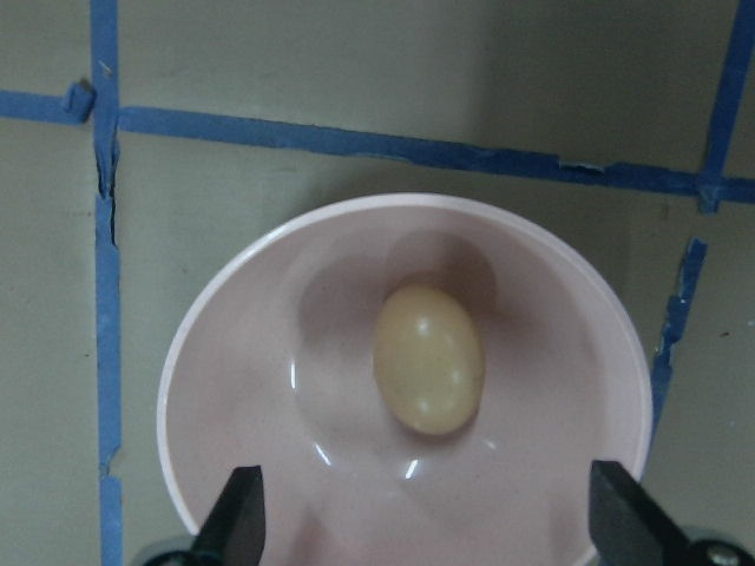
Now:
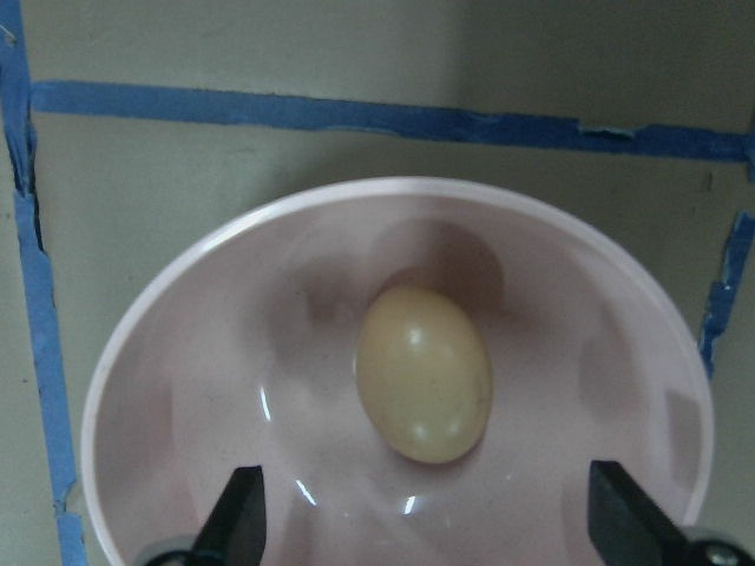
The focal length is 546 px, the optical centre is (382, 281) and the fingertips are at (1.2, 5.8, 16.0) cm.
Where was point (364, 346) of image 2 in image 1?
[380, 333]
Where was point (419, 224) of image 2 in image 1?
[429, 234]
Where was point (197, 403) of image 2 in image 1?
[239, 377]
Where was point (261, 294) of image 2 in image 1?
[295, 287]
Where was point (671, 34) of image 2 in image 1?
[639, 87]
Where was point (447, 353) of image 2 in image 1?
[448, 341]
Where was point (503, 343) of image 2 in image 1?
[494, 339]
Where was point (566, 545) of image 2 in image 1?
[542, 513]
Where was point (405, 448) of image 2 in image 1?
[409, 420]
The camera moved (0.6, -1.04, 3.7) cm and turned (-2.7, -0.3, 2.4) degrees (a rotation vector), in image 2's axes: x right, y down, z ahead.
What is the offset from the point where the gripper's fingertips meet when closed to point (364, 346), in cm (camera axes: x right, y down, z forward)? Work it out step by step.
In image 1: (380, 333)
Lens distortion: small
Without the rotation = (380, 333) rotated by (2.7, 0.3, -2.4) degrees = (384, 307)
Parallax in y = 307 - 346 = -39 px
Pixels from centre = 307 - 281 = 26 px
Depth = (focal length * move down - pixels from centre * move ahead) / parallax = (546 * (-1.04) - 26 * 3.7) / (-39) = (-567.84 - 96.2) / (-39) = -664.04 / (-39) = 17.0 cm
Right of the camera = (x - centre x) * depth / focal length = (364 - 382) * 17.0 / 546 = -0.6 cm
Down from the camera = (y - centre y) * depth / focal length = (346 - 281) * 17.0 / 546 = 2.0 cm
Offset = (right, down, depth) - fingertips = (-0.6, 2.0, 17.0) - (1.2, 5.8, 16.0) = (-1.8, -3.8, 1.0) cm
Is that point where the fingertips would close? no
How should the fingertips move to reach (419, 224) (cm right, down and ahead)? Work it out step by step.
In image 1: (429, 234)
Lens distortion: small
Without the rotation = (429, 234) rotated by (2.7, 0.3, -2.4) degrees = (430, 206)
Parallax in y = 206 - 224 = -18 px
Pixels from centre = 206 - 281 = -75 px
Depth = (focal length * move down - pixels from centre * move ahead) / parallax = (546 * (-1.04) - (-75) * 3.7) / (-18) = (-567.84 - (-277.5)) / (-18) = -290.34 / (-18) = 16.1 cm
Right of the camera = (x - centre x) * depth / focal length = (419 - 382) * 16.1 / 546 = 1.1 cm
Down from the camera = (y - centre y) * depth / focal length = (224 - 281) * 16.1 / 546 = -1.7 cm
Offset = (right, down, depth) - fingertips = (1.1, -1.7, 16.1) - (1.2, 5.8, 16.0) = (-0.1, -7.5, 0.1) cm
Is that point where the fingertips would close? no
